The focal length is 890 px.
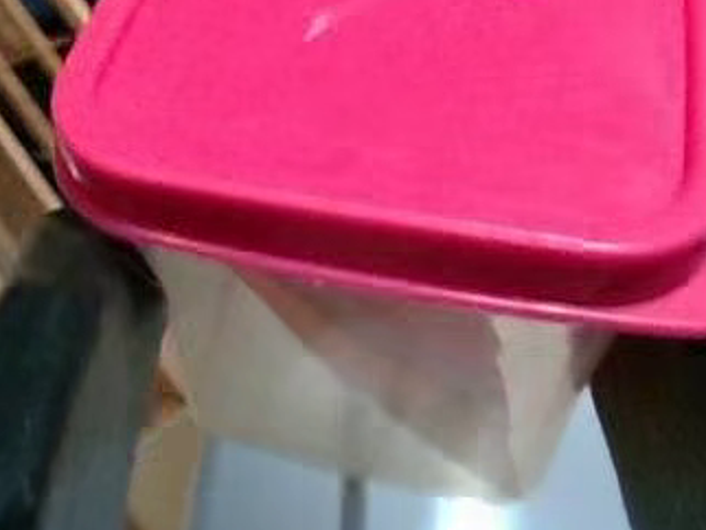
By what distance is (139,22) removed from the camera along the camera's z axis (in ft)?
0.289

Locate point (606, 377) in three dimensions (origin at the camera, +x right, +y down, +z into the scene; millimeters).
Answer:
(28, 13, 104)

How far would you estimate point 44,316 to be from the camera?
0.075 m

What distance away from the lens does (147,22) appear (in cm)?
8.8

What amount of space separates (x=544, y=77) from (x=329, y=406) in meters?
0.053

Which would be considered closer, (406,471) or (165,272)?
(165,272)

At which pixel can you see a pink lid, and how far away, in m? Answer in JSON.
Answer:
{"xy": [411, 9], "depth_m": 0.090}

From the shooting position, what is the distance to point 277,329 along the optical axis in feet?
0.333

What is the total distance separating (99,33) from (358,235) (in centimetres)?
3.5

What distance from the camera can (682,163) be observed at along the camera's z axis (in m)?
0.076

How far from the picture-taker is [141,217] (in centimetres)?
7.9

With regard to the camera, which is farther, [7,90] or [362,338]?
[7,90]

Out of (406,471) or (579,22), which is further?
(406,471)

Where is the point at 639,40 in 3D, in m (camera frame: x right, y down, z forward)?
(0.028, -0.022, 0.086)

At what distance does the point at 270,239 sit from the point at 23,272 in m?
0.024

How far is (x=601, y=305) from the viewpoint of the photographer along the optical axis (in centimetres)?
7.5

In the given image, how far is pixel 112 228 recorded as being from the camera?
0.264ft
